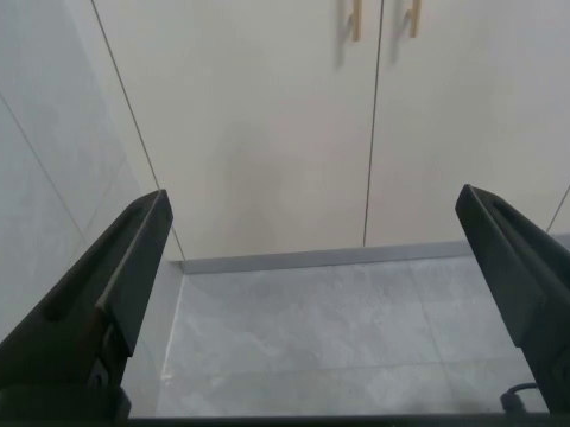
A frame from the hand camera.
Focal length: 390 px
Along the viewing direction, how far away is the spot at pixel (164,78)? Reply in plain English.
The camera is 23.1 in from the spot at pixel (164,78).
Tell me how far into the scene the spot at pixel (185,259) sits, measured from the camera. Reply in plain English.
Maybe 33.3 in.
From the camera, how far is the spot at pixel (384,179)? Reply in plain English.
It's 28.2 in away.
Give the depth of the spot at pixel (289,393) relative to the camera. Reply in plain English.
Roughly 28.6 in.
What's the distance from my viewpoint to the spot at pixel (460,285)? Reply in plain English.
Close to 34.6 in.
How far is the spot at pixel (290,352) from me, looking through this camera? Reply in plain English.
About 31.1 in from the camera.
